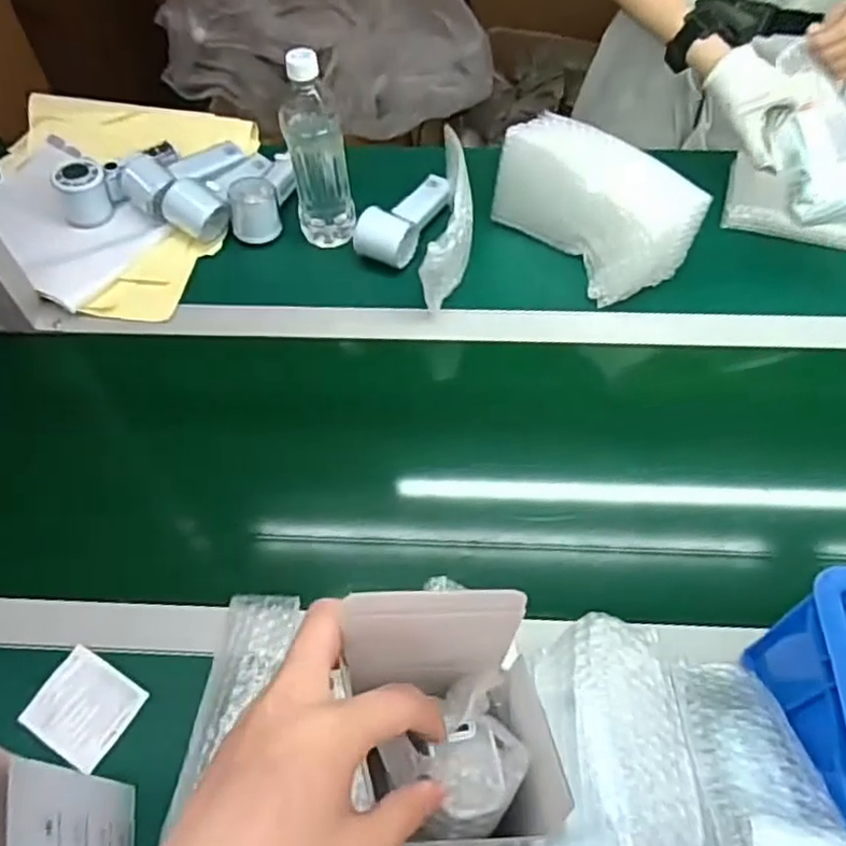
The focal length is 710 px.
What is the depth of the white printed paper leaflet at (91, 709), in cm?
57.7
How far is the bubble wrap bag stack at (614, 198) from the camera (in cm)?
78.8
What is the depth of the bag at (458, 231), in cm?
77.3
